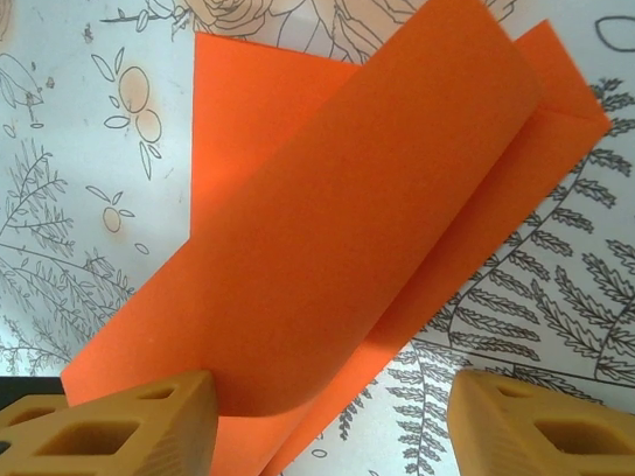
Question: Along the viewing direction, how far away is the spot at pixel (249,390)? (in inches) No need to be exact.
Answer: 4 inches

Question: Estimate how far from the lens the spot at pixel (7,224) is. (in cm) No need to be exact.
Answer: 18 centimeters

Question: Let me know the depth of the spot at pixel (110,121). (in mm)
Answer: 130 millimeters

